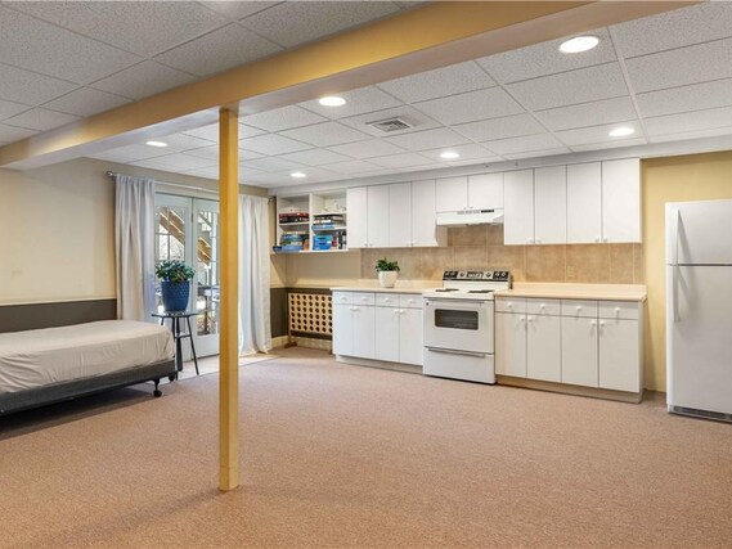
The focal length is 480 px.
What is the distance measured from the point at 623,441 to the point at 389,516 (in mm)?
1959

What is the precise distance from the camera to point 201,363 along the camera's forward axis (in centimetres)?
603

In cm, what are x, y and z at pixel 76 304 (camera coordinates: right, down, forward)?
(-297, 30, 493)

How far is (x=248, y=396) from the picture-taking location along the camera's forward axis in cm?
451

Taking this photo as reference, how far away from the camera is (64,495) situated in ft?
8.60

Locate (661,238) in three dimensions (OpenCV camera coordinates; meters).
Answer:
(2.85, -0.35, 4.71)

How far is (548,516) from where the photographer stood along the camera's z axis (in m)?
2.42

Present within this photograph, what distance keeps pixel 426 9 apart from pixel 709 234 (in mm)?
3053

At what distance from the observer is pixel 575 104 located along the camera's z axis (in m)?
3.34

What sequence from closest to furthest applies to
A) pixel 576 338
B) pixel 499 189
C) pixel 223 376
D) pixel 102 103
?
pixel 223 376 → pixel 102 103 → pixel 576 338 → pixel 499 189

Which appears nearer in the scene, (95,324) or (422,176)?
(95,324)

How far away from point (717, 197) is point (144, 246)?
5733mm

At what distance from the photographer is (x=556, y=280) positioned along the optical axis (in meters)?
5.23

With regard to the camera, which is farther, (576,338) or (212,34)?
(576,338)

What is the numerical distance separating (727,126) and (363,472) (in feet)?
12.8

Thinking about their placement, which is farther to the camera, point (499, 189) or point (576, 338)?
point (499, 189)

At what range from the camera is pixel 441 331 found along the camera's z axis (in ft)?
17.1

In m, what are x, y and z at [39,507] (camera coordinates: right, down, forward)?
(-1.70, 1.21, 2.50)

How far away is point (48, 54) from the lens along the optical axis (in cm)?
251

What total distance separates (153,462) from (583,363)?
366 centimetres

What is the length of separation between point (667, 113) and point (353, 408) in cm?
334

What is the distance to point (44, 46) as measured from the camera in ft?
7.96

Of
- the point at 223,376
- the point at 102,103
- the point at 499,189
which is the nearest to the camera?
the point at 223,376
